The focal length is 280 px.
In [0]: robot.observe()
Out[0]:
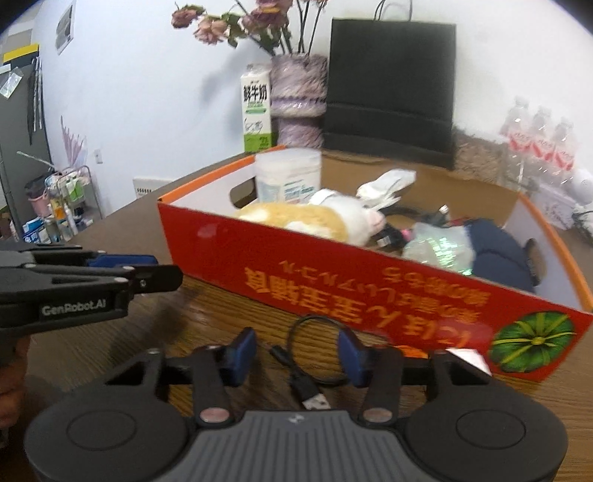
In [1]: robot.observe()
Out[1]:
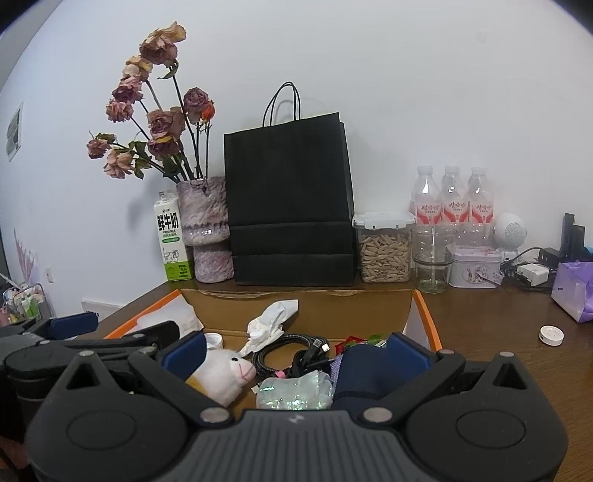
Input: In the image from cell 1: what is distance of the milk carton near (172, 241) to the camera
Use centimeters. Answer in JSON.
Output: {"answer_cm": 64.5}
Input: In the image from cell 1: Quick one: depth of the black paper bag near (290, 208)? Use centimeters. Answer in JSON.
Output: {"answer_cm": 53.1}
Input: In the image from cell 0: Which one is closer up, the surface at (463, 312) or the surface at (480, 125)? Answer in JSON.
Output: {"answer": "surface at (463, 312)"}
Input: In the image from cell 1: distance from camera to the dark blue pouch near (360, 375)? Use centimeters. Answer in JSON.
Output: {"answer_cm": 19.4}
